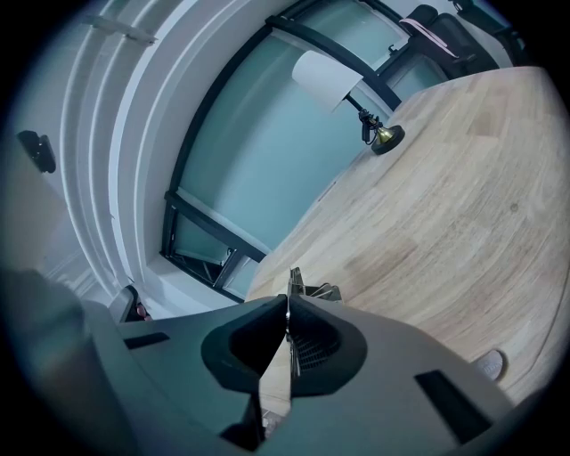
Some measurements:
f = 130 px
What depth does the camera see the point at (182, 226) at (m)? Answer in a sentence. In this image, the depth of the point at (182, 226) is roughly 1.269 metres.
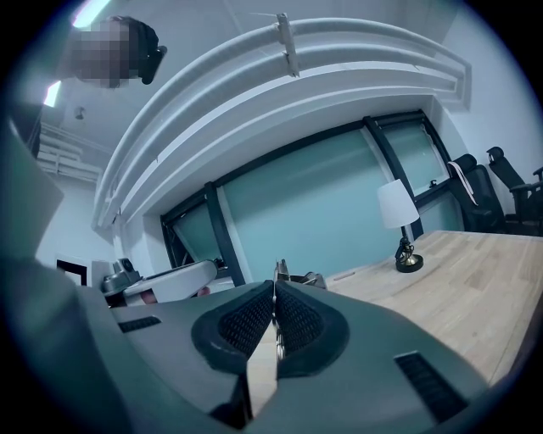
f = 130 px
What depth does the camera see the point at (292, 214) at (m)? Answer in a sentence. In this image, the depth of the point at (292, 214) is roughly 1.091 metres.
